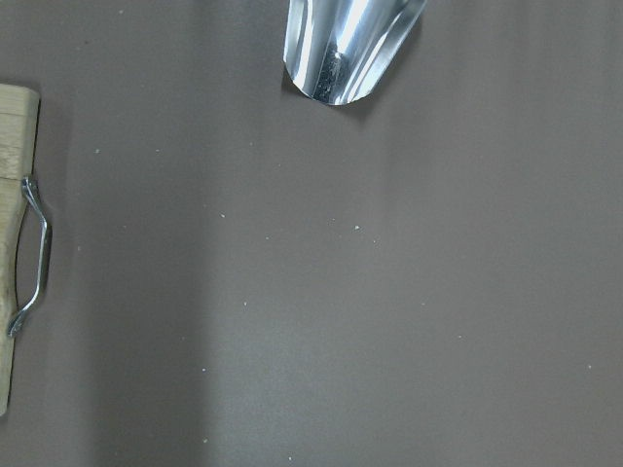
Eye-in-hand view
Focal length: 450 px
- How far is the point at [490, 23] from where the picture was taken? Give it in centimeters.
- 35.0 centimeters
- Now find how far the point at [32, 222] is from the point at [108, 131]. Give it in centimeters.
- 8.7 centimeters
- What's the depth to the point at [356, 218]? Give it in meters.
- 0.350 meters
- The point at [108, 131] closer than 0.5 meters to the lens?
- Yes
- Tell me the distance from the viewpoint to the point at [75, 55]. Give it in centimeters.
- 32.9 centimeters
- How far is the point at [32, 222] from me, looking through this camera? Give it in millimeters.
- 330 millimeters
